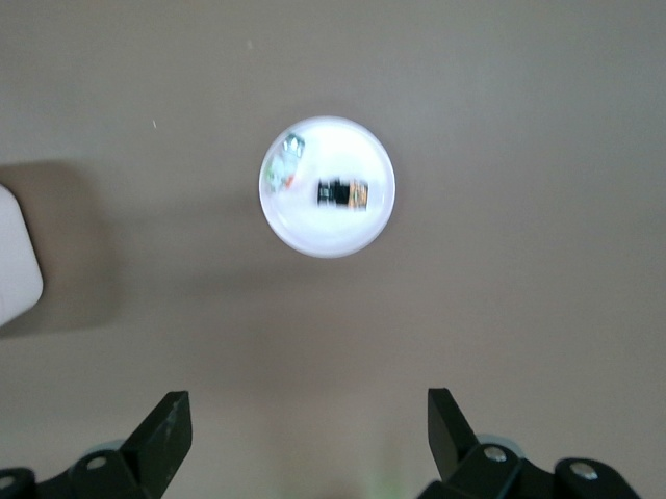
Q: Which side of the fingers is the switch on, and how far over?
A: right by 2.5 centimeters
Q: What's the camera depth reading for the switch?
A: 54.9 centimeters
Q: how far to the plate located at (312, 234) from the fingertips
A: 41.9 centimeters
